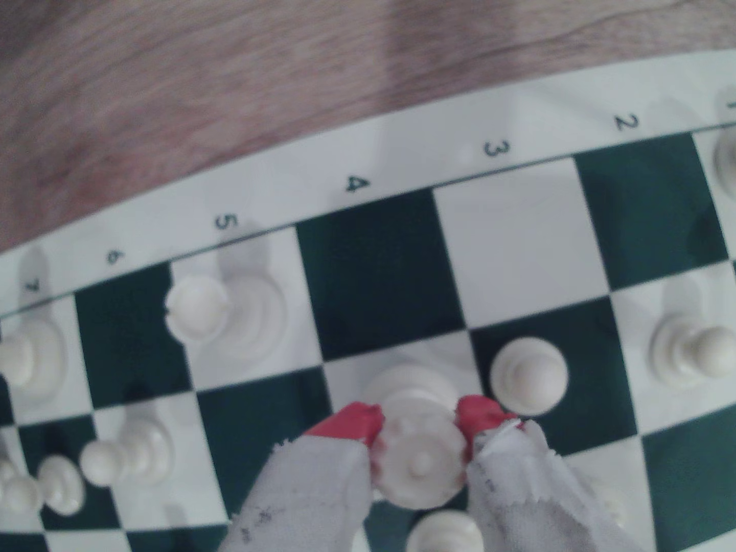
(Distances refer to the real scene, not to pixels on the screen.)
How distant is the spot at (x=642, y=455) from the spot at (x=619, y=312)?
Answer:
Approximately 3.8cm.
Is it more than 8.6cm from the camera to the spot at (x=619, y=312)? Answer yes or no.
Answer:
Yes.
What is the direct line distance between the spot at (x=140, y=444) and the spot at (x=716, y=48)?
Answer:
Approximately 20.4cm.
